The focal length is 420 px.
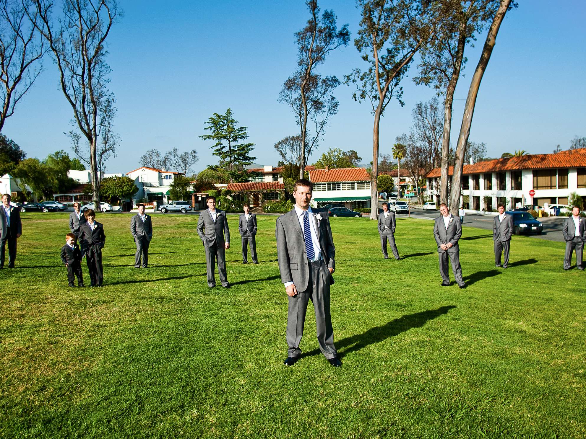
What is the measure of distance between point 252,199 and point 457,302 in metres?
60.4

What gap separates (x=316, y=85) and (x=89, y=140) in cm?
2485

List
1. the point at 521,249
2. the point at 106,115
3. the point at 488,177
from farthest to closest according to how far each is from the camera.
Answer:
the point at 488,177 > the point at 106,115 > the point at 521,249

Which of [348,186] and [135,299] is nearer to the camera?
[135,299]

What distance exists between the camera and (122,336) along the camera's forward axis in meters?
5.97

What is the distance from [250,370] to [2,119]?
4319 cm

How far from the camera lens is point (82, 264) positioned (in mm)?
12391

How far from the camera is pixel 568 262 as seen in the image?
1270 centimetres

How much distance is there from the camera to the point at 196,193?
6882cm

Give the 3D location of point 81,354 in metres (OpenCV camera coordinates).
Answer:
(-2.66, 1.71, 5.26)

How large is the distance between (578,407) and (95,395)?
15.4 feet

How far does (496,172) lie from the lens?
5547 cm

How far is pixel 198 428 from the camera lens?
3.66m

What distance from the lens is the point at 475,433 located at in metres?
3.56

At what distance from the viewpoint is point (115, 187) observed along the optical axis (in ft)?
218

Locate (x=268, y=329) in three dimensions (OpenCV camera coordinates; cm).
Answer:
(-37, 165, 624)

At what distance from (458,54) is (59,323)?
86.5 ft

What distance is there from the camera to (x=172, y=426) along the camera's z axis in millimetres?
3691

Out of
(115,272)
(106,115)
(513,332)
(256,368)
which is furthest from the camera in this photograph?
(106,115)

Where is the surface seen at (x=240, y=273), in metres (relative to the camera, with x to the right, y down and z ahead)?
(-1.44, 1.47, 11.38)

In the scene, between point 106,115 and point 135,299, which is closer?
point 135,299

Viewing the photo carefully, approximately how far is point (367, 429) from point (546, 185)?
55.8m

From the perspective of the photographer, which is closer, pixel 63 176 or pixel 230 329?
pixel 230 329
